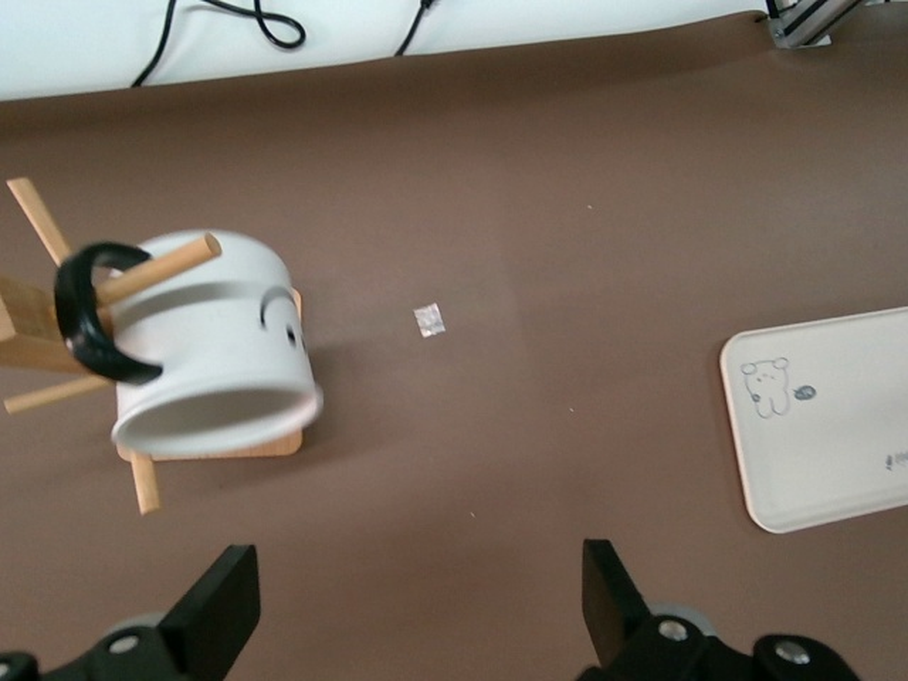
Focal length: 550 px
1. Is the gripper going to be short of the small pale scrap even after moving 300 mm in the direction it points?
yes
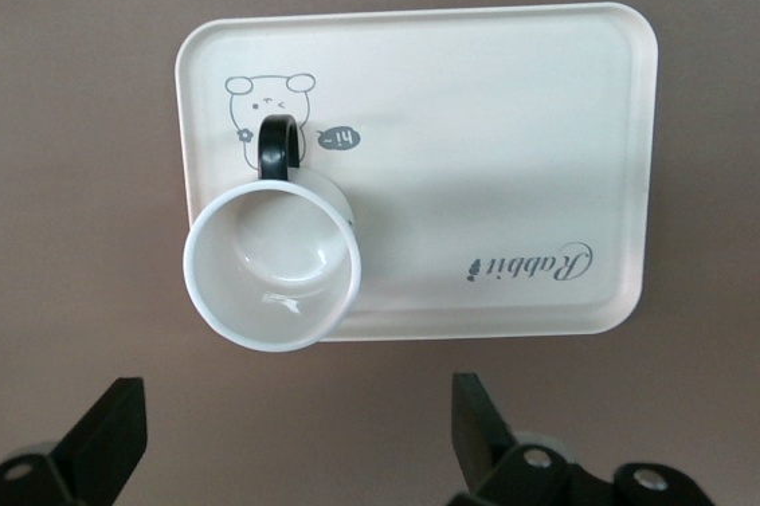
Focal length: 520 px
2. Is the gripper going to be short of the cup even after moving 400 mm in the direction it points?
no
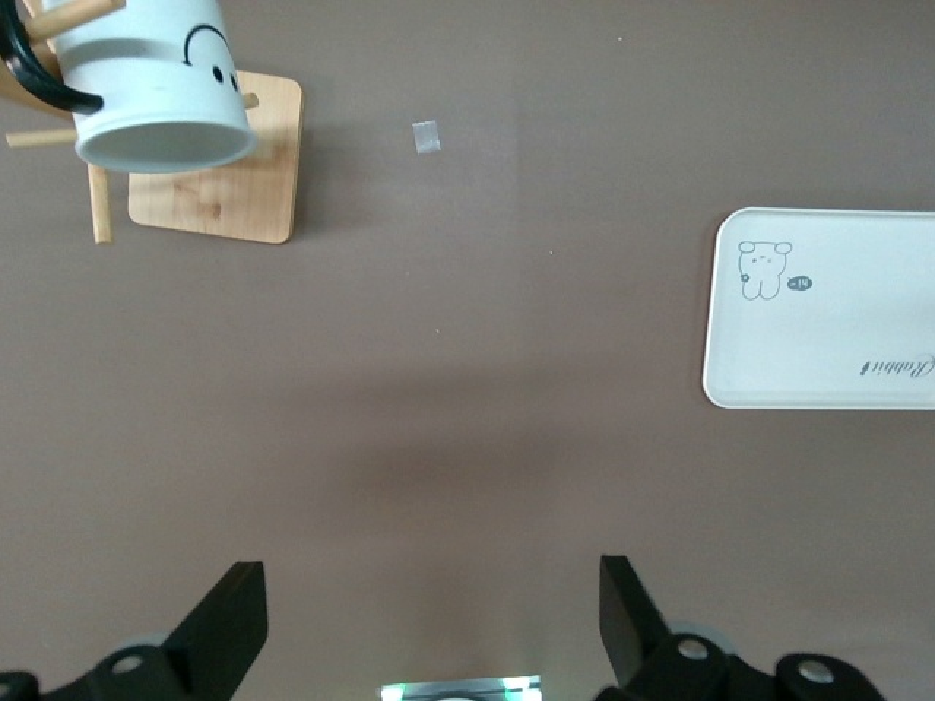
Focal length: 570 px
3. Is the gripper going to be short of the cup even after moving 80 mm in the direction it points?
yes
